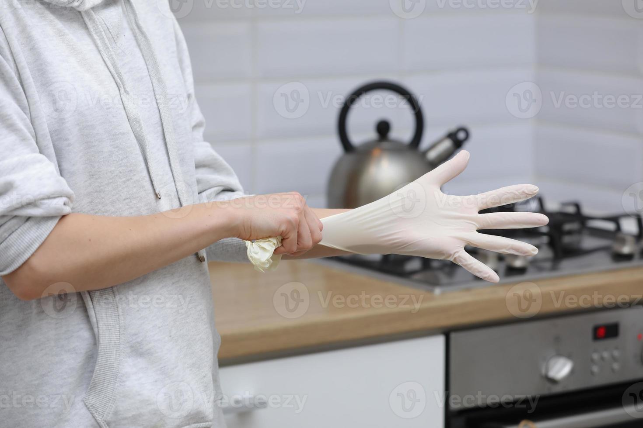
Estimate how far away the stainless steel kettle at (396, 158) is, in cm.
261.6
